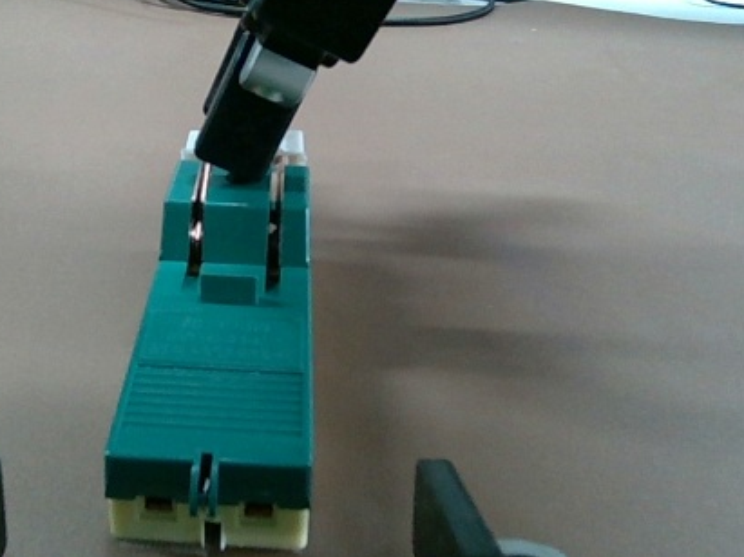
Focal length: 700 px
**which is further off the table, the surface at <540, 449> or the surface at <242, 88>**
The surface at <242, 88> is higher.

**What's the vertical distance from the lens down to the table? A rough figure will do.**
It's 14 cm up.

